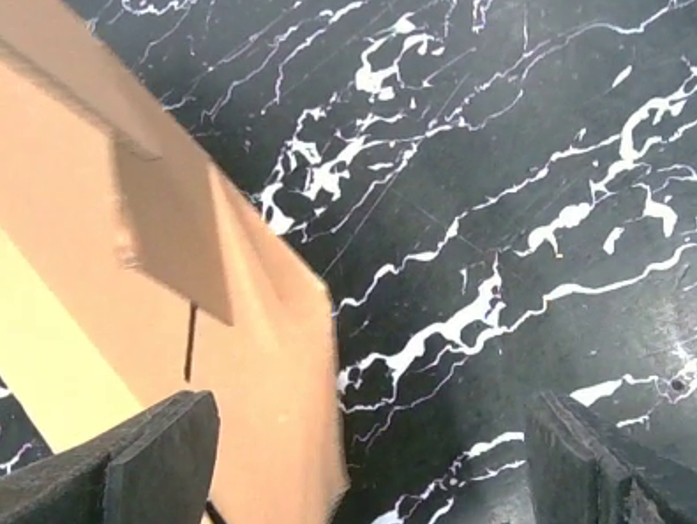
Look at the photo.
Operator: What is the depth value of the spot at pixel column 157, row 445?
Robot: 11.7 centimeters, roughly.
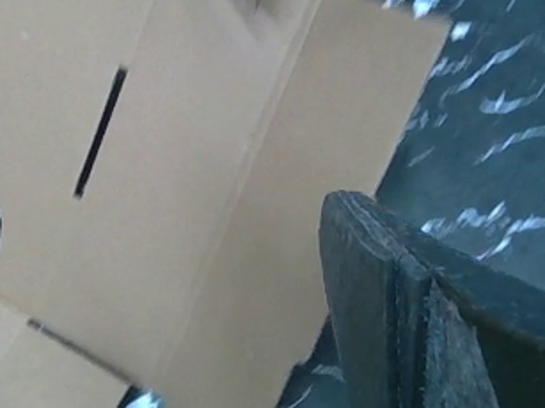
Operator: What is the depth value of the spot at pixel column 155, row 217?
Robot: 28.6 centimeters, roughly.
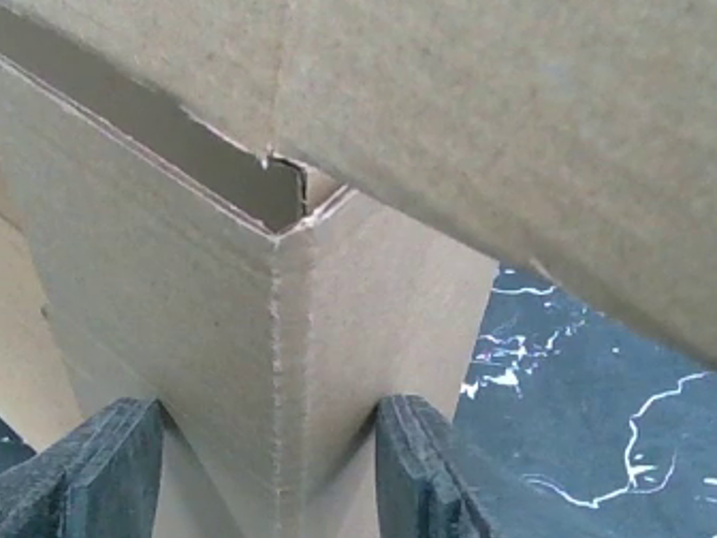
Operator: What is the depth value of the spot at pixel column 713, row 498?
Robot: 27.3 centimeters, roughly.
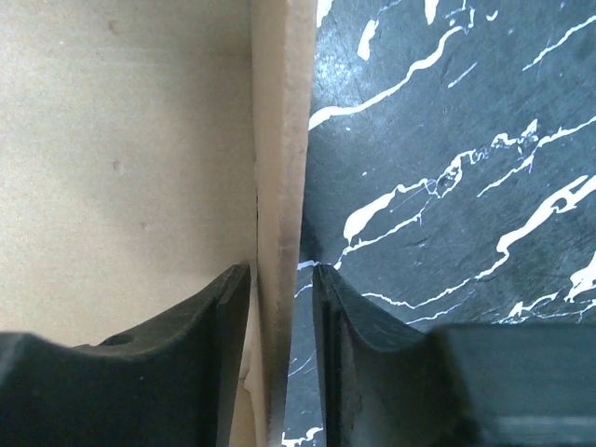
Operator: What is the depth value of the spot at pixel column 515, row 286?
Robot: 18.1 centimeters, roughly.
